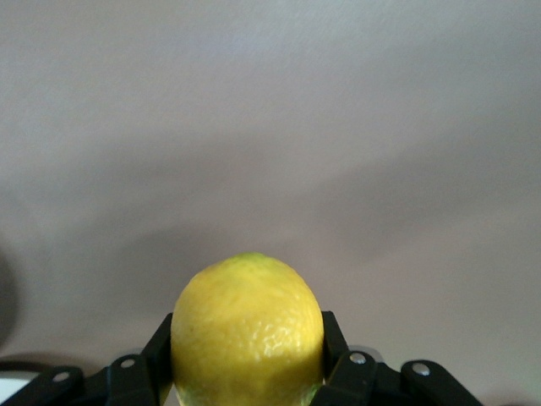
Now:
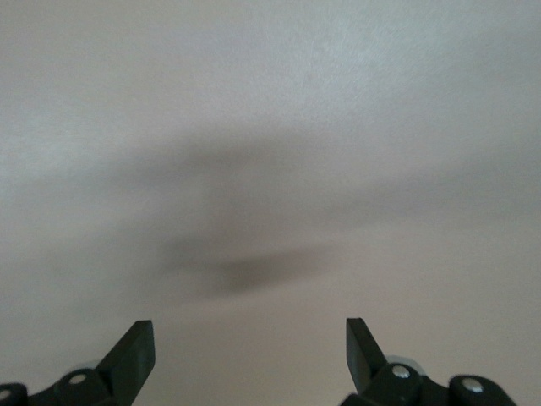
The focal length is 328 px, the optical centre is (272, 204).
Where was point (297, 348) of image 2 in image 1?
[427, 133]
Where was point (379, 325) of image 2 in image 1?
[517, 101]
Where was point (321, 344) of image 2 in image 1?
[454, 128]
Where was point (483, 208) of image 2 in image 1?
out of view
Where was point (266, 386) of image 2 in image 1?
[388, 188]
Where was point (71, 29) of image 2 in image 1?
out of view
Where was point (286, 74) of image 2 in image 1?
out of view
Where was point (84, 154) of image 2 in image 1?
out of view
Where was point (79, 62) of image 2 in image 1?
out of view
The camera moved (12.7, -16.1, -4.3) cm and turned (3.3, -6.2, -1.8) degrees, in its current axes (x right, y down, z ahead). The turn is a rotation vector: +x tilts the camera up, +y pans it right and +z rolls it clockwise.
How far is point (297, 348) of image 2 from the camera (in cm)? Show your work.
Match in image 1: (427, 133)
Lens distortion: small
Without the rotation = (427, 133) rotated by (-3.3, 6.2, 1.8) degrees = (473, 155)
Disparity in y = 155 - 348 = -193 px
Pixels from centre = 155 - 204 = -49 px
Depth = (focal length × move down - pixels from centre × move ahead) / disparity = (328 × (-16.1) - (-49) × (-4.3)) / (-193) = (-5280.8 - 210.7) / (-193) = -5491.5 / (-193) = 28.5 cm
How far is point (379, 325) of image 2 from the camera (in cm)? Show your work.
Match in image 1: (517, 101)
Lens distortion: small
Without the rotation = (517, 101) rotated by (-3.3, 6.2, 1.8) degrees = (576, 122)
Disparity in y = 122 - 325 = -203 px
Pixels from centre = 122 - 204 = -82 px
Depth = (focal length × move down - pixels from centre × move ahead) / disparity = (328 × (-16.1) - (-82) × (-4.3)) / (-203) = (-5280.8 - 352.6) / (-203) = -5633.4 / (-203) = 27.8 cm
